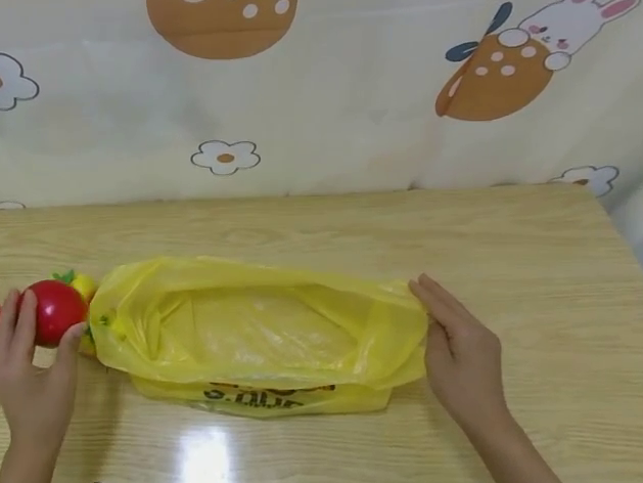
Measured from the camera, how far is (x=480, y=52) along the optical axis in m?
0.568

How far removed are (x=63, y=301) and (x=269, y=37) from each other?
1.171 ft

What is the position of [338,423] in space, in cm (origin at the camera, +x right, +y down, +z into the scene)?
(1.5, 21.4, 57.8)

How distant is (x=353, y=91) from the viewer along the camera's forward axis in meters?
0.554

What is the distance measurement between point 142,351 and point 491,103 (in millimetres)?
514

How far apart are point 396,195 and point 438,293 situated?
0.963 feet

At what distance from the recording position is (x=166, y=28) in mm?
427

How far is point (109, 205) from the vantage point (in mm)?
712

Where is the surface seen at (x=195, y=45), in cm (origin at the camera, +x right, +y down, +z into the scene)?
(-11.7, -20.7, 45.2)

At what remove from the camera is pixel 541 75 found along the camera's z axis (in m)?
0.615

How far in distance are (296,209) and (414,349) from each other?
0.943 feet

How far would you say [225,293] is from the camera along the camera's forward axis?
64.1 centimetres

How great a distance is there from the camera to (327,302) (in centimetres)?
64.1

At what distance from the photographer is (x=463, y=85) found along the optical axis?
0.600m

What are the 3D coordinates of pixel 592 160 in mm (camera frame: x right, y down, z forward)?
(363, -128, 783)

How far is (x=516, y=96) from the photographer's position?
63.7cm

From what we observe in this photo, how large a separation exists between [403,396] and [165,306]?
0.292 meters
